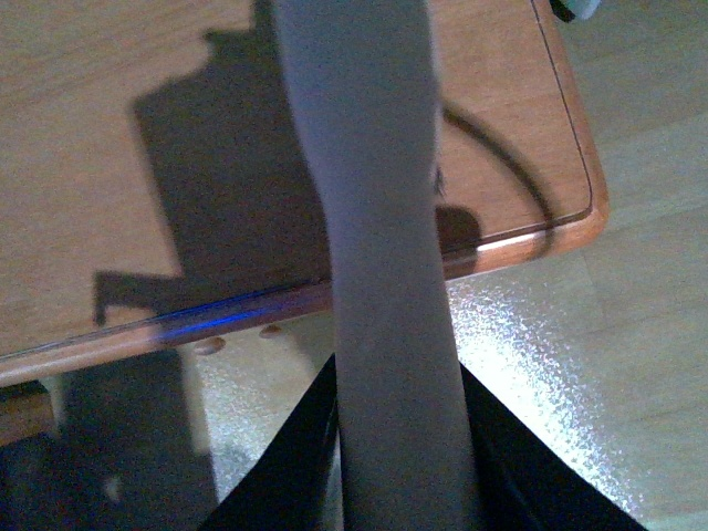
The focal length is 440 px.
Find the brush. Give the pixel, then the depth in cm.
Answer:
[371,221], 8.3 cm

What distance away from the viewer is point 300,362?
0.665 metres

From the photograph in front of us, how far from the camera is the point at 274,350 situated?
67.2cm

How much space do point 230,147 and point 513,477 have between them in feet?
0.442

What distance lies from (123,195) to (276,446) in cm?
13.1

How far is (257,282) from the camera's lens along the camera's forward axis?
0.489ft

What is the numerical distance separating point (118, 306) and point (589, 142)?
0.560ft

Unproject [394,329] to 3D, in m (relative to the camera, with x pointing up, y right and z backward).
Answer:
(-0.010, 0.007, -0.076)

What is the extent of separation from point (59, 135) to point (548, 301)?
0.615m

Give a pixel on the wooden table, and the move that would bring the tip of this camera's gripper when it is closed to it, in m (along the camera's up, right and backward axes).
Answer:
(100, 143), offset (0.071, -0.105, -0.066)

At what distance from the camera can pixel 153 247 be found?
0.158m

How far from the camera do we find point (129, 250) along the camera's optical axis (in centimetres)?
16.0

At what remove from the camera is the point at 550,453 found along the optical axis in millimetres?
69

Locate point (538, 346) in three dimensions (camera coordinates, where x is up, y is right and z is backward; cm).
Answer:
(-10.9, 26.3, -62.6)

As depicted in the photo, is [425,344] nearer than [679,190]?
Yes

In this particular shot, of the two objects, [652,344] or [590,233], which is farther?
[652,344]

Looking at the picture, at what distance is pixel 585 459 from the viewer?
1.969 feet

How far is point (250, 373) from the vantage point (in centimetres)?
67.7
